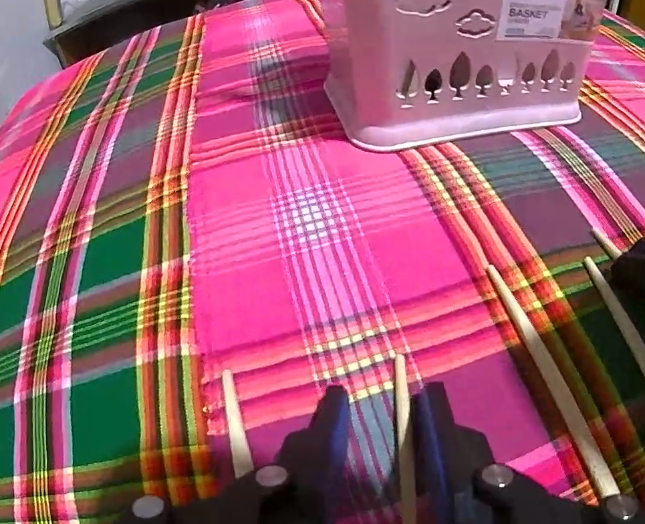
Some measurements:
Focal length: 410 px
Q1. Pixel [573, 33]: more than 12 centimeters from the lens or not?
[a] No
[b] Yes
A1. [b] Yes

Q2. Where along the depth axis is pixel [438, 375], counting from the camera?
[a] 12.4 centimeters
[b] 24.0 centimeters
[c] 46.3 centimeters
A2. [a] 12.4 centimeters

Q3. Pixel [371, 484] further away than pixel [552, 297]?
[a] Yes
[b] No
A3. [b] No

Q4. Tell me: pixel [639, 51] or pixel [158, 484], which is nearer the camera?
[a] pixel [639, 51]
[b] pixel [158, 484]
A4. [b] pixel [158, 484]

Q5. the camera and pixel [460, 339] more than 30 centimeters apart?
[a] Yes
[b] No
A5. [b] No

